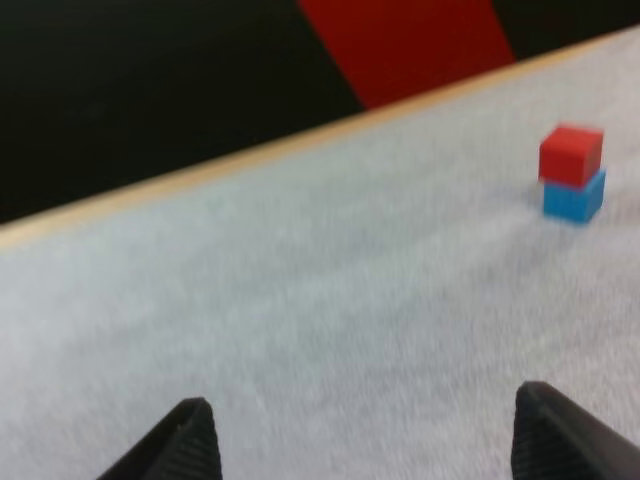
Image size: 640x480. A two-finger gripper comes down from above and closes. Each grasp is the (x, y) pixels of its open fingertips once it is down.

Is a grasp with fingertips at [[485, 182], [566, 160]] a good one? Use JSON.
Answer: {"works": false, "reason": "finger_hits_object"}

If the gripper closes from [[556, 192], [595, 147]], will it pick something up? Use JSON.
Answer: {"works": true}

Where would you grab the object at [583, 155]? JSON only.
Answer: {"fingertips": [[521, 180], [615, 154]]}

